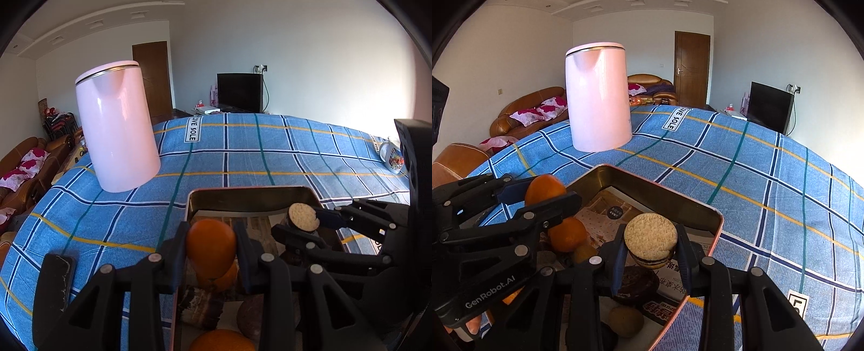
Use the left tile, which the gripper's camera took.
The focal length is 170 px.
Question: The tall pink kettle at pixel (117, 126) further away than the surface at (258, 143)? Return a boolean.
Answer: False

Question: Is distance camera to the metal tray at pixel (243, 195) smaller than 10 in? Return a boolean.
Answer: True

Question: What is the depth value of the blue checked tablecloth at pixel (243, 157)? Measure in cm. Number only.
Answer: 33.1

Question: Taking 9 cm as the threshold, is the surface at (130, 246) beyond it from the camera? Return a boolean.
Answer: True

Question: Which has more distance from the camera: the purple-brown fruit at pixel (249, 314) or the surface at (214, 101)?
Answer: surface at (214, 101)

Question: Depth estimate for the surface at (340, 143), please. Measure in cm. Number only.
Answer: 34.9

